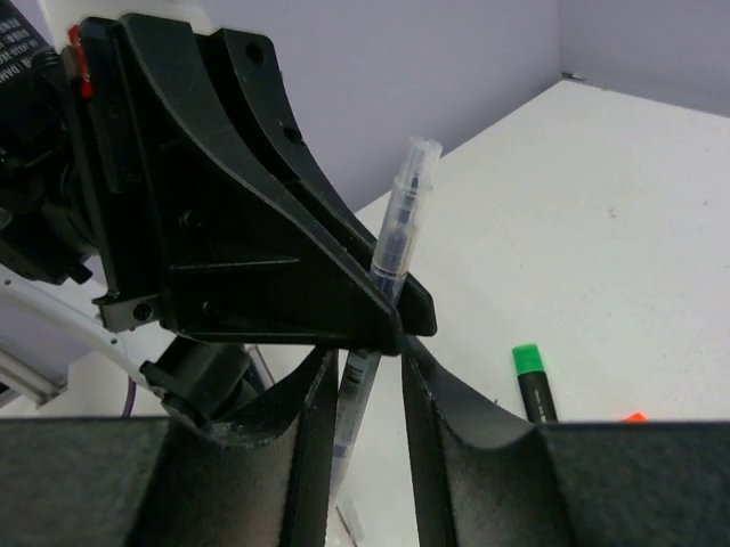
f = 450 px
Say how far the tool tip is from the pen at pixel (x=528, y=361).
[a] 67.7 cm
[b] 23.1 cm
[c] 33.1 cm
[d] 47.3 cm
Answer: [c]
